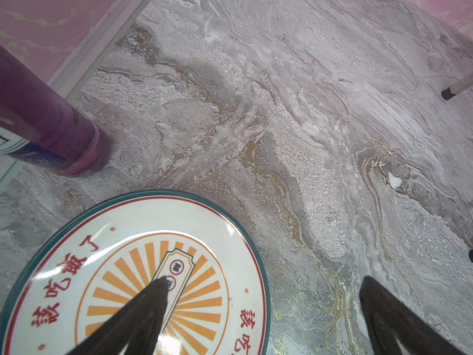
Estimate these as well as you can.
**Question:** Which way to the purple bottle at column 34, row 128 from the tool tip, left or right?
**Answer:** left

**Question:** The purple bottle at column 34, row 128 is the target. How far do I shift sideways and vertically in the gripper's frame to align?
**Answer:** 0.146 m left, then 0.055 m up

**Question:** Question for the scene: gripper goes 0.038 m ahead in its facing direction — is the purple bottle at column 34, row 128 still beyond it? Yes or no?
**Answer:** yes

